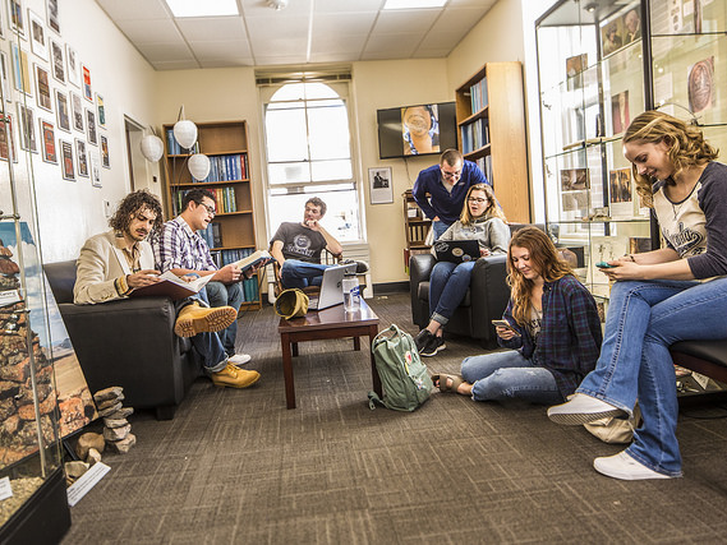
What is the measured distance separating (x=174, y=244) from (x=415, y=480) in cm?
217

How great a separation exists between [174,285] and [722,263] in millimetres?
2046

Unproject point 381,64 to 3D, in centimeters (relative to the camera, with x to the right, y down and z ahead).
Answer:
(20, -241, 665)

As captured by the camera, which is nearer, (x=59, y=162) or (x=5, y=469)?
(x=5, y=469)

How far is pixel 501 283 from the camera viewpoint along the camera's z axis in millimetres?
3568

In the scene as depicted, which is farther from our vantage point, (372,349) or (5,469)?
(372,349)

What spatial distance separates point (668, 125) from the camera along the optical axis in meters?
1.81

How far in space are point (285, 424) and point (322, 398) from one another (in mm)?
370

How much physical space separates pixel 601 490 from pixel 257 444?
4.09ft

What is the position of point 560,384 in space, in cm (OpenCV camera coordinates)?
(80, 46, 236)

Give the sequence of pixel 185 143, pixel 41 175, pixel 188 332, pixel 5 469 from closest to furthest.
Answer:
pixel 5 469 < pixel 188 332 < pixel 41 175 < pixel 185 143

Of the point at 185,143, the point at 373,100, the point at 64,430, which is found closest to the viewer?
the point at 64,430

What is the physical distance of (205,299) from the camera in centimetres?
322

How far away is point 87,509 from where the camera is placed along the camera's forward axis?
1.78 m

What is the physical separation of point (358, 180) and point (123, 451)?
4960mm

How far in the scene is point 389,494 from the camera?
1.78 meters

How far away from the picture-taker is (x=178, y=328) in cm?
258

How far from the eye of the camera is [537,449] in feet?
6.70

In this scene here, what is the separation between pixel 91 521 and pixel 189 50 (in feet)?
16.8

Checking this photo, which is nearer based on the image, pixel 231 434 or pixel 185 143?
pixel 231 434

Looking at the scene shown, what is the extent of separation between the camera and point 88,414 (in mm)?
2327

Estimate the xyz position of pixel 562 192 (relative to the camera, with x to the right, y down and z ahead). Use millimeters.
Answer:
(1310, -530, 3823)

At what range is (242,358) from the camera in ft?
12.1
